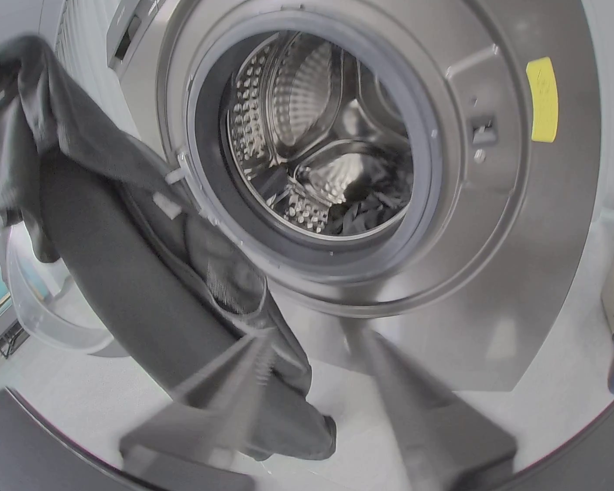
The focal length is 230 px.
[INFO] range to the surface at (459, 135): 5 inches
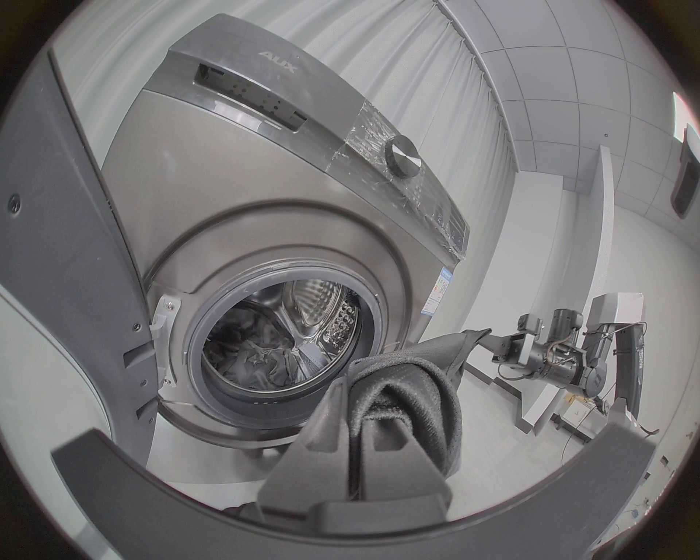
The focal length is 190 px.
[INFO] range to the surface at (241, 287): 7 inches
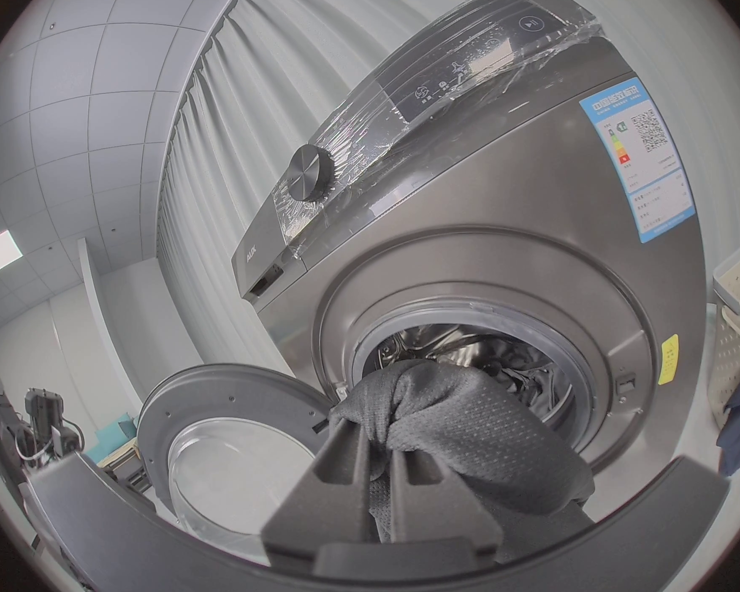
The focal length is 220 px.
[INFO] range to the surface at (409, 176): 6 inches
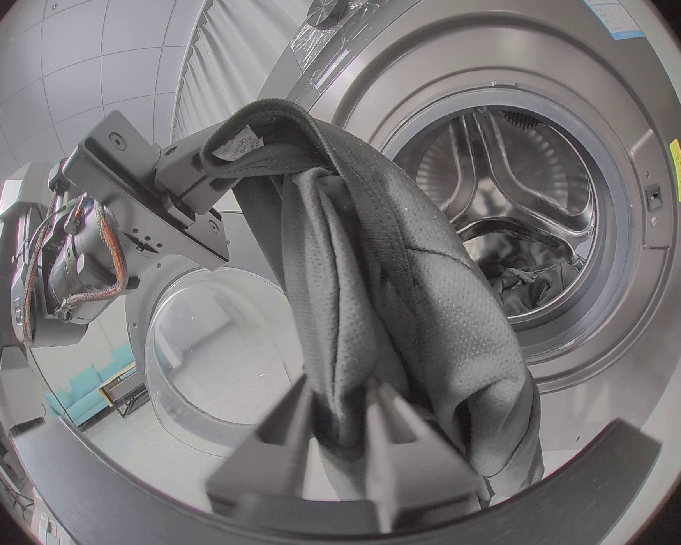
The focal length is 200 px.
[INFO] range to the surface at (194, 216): 4 inches
